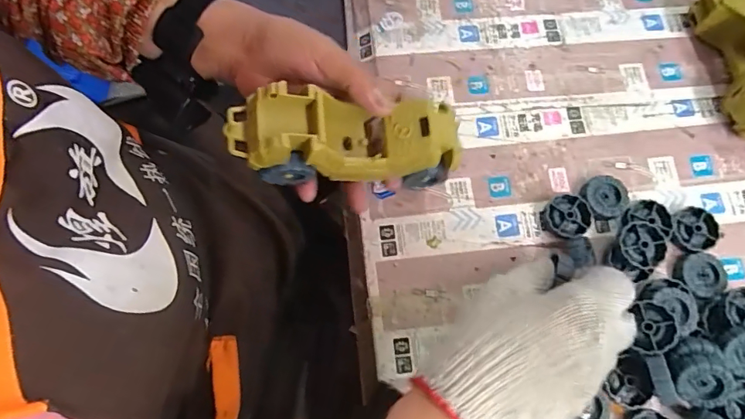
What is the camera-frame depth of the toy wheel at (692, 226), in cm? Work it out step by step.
Opposite edges: (671, 233), (720, 233)
Physical span across the line of sight: about 4.2 cm
Span in pixels = 720 - 671 = 49 px
Focal length: about 460 px
Depth = focal length * physical span / span in pixels = 460 * 4.2 / 49 = 39.4 cm
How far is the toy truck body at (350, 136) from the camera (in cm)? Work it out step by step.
Opposite edges: (222, 132), (458, 136)
Physical span across the line of sight: about 17.6 cm
Span in pixels = sqrt((458 - 222)^2 + (136 - 132)^2) = 236 px
Depth = focal length * physical span / span in pixels = 460 * 17.6 / 236 = 34.3 cm
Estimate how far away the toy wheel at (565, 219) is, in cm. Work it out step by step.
Opposite edges: (539, 216), (592, 216)
Physical span across the line of sight: about 4.6 cm
Span in pixels = 592 - 539 = 53 px
Depth = focal length * physical span / span in pixels = 460 * 4.6 / 53 = 39.9 cm
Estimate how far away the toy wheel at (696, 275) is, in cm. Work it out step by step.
Opposite edges: (671, 275), (727, 275)
Physical span across the line of sight: about 4.7 cm
Span in pixels = 727 - 671 = 56 px
Depth = focal length * physical span / span in pixels = 460 * 4.7 / 56 = 38.6 cm
